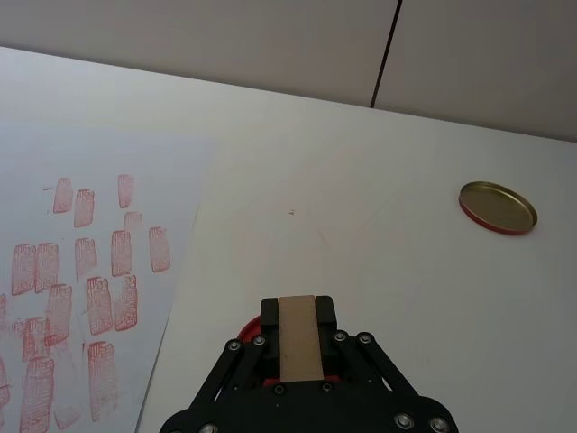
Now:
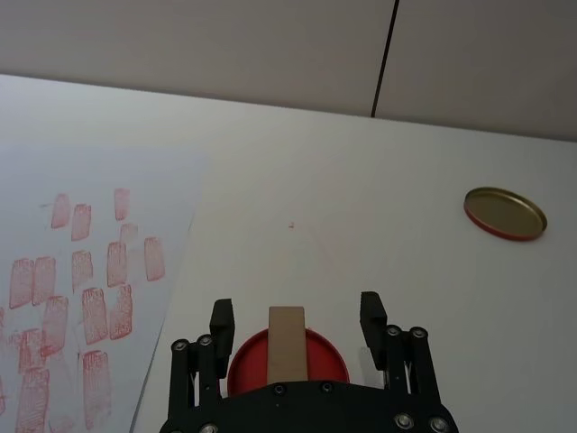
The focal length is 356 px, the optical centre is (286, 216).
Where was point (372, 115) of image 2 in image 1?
[372, 105]
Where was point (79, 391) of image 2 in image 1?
[87, 381]
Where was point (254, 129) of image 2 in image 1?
[255, 116]
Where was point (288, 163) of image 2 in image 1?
[289, 153]
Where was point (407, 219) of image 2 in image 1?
[407, 214]
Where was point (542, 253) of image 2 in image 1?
[535, 251]
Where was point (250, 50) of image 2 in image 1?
[252, 34]
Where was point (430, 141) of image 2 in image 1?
[430, 135]
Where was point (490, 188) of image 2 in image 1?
[485, 182]
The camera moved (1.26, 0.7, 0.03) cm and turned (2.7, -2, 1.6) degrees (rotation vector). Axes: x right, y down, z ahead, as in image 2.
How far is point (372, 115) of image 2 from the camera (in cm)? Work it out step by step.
In image 1: (372, 105)
Lens distortion: small
Without the rotation = (372, 105) rotated by (-2.7, 2, -1.6) degrees = (381, 120)
Disparity in x = 381 − 372 = 9 px, too small to triangulate
Depth by eye ≈ 46.4 cm
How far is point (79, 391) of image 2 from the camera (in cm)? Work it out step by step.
In image 1: (87, 381)
Lens distortion: small
Without the rotation = (87, 381) rotated by (-2.7, 2, -1.6) degrees = (103, 404)
Disparity in x = 103 − 79 = 24 px
Pixels from centre = 103 − 286 = -183 px
Depth = (focal length × move right − pixels from centre × move ahead) / disparity = (356 × 1.26 − (-183) × 0.03) / 24 = (448.56 − (-5.49)) / 24 = 454.05 / 24 = 18.9 cm
